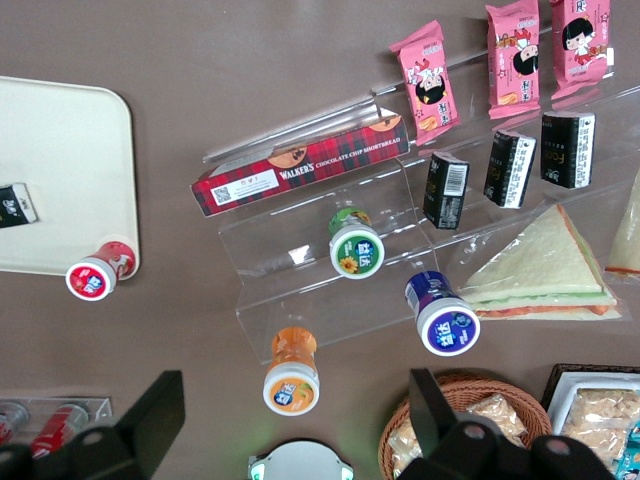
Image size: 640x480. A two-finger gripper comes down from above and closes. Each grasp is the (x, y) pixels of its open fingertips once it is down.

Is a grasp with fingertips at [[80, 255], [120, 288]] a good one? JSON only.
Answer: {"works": true}

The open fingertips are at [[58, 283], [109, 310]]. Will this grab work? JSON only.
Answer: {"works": false, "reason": "misses"}

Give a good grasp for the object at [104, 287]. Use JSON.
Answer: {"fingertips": [[78, 251], [122, 291]]}

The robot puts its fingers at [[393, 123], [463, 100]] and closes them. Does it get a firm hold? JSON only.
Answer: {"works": false, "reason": "blocked"}

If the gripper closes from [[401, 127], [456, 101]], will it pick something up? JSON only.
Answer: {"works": false, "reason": "blocked"}

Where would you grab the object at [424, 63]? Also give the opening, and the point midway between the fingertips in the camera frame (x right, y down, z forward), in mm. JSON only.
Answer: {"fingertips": [[382, 79], [452, 61]], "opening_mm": 85, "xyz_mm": [110, -202, 454]}

